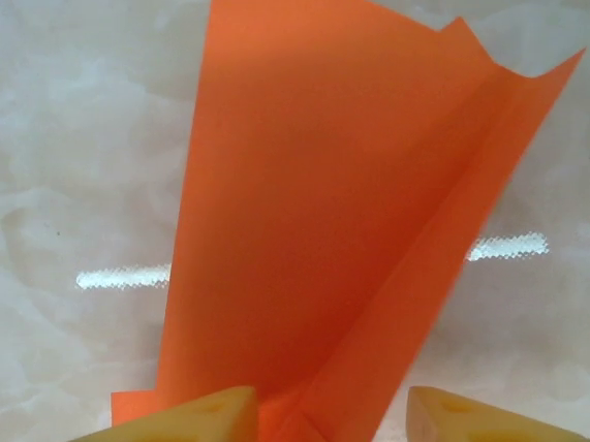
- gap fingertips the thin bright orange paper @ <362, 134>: 0.067 m
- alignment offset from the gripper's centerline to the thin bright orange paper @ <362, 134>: right 0.007 m and up 0.054 m
